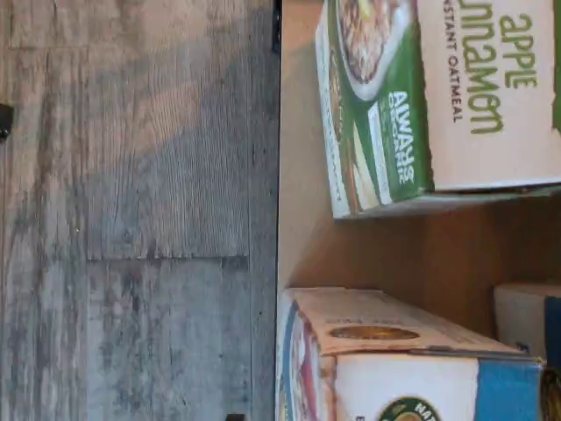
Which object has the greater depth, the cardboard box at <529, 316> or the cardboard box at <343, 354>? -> the cardboard box at <529, 316>
